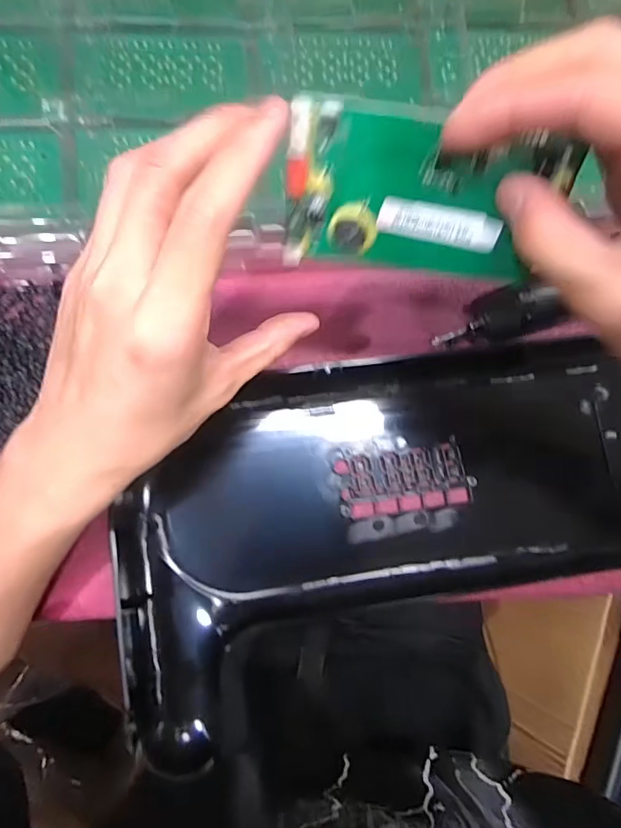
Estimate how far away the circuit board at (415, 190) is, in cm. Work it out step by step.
Edges: (284, 171), (571, 190)
True size ~ 11.1 cm
Size in the image = sqrt((571 - 284)**2 + (190 - 171)**2) = 288 px
Focal length ~ 480 px
Depth = focal length * true size / size in the image = 480 * 11.1 / 288 = 18.5 cm
